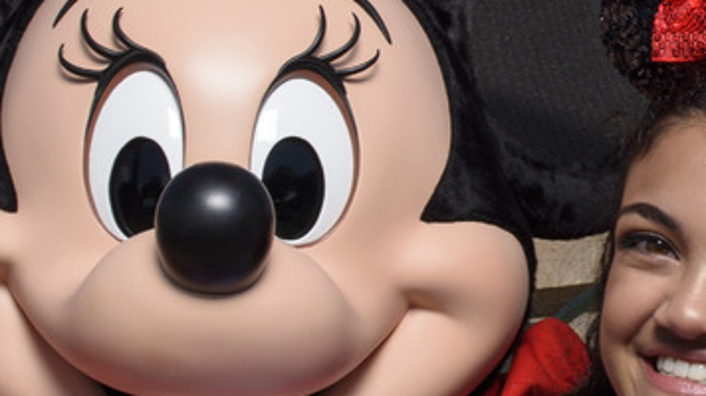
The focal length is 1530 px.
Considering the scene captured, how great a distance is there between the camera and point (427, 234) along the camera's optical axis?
2.13 meters

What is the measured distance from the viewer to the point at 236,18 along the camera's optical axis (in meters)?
2.10

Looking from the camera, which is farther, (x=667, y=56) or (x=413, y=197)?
(x=413, y=197)

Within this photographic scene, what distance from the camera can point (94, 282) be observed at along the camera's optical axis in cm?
191

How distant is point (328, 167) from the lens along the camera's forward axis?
2068 mm

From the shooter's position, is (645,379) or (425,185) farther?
(425,185)

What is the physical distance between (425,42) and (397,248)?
1.14 feet

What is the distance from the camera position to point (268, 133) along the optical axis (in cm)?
205

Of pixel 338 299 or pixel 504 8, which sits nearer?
pixel 338 299

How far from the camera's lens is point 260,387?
1941mm

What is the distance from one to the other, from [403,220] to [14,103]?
58cm

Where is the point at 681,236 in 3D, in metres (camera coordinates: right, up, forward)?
(0.37, -0.04, 1.68)

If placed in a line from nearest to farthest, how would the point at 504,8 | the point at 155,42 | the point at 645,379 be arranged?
the point at 645,379 → the point at 155,42 → the point at 504,8

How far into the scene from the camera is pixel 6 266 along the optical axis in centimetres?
212

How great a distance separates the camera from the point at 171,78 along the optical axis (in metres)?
2.06

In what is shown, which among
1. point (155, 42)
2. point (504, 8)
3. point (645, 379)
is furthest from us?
point (504, 8)

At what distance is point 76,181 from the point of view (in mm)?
2072

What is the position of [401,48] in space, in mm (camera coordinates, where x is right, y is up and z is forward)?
(70, 216, 2203)

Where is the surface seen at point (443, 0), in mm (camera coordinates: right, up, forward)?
(146, 320, 2470)

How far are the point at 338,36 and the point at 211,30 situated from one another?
18 cm

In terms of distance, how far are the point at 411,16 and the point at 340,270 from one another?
0.45m

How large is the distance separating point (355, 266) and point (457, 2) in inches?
23.7

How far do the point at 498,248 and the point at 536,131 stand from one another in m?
0.34
